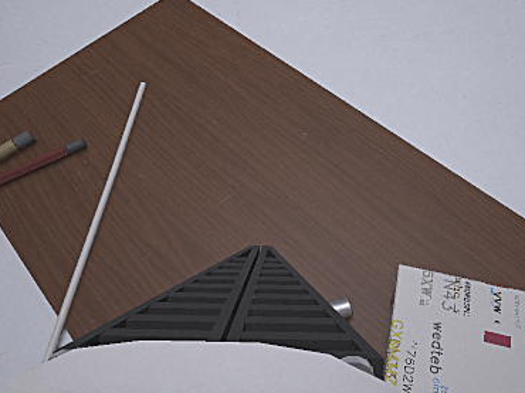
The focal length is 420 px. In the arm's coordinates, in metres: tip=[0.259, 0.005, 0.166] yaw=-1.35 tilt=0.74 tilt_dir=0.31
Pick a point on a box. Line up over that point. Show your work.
Box: at (517, 363)
Where the gripper would land if it went straight down: (295, 346)
Gap right in the image ≈ 0.109 m
Gap up in the image ≈ -0.011 m
Image right, in the arm's axes = (cos(yaw), sin(yaw)) = (cos(-1.35), sin(-1.35)) = (0.219, -0.976)
Image up, in the arm's axes = (-sin(yaw), cos(yaw)) = (0.976, 0.219)
Move = gap right * image right + gap up * image up = 0.109 * (0.219, -0.976) + (-0.011) * (0.976, 0.219) = (0.013, -0.109) m
New position = tip + move = (0.259, 0.005) + (0.013, -0.109) = (0.272, -0.104) m
Length of the move = sqrt(0.013^2 + (-0.109)^2) = 0.110 m
Lined up to begin with (within 0.02 m)? 0.110 >= 0.02, so no
